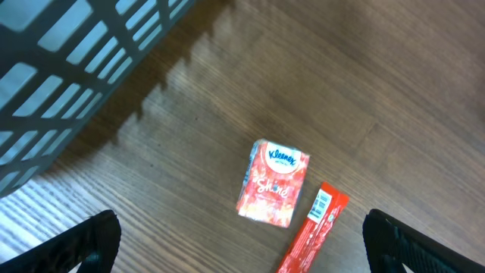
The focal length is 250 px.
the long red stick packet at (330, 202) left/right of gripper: right
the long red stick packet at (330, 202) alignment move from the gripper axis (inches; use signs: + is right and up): 3.8, -4.4
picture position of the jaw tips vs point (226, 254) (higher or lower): higher
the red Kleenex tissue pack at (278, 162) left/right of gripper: right
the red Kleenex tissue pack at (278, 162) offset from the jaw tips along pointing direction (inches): 5.1
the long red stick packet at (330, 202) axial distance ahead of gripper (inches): 5.5
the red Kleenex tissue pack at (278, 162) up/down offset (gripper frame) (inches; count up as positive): -2.1
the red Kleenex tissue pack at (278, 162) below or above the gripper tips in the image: above
